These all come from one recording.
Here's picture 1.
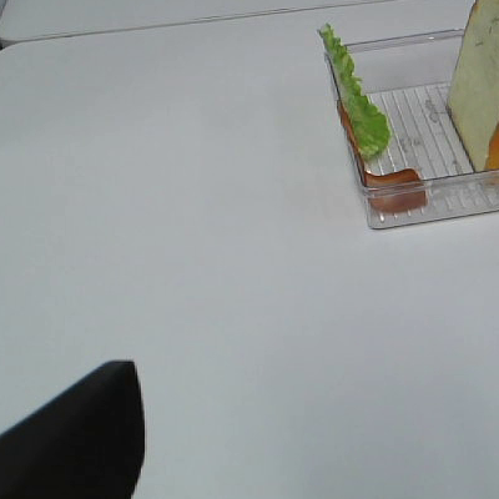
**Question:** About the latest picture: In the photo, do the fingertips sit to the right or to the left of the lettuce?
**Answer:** left

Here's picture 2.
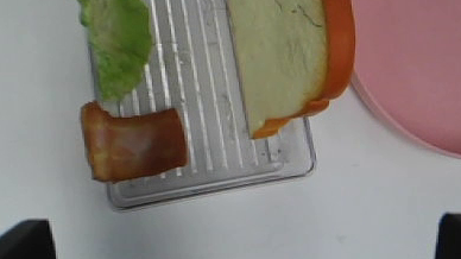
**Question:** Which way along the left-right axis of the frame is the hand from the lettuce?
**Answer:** right

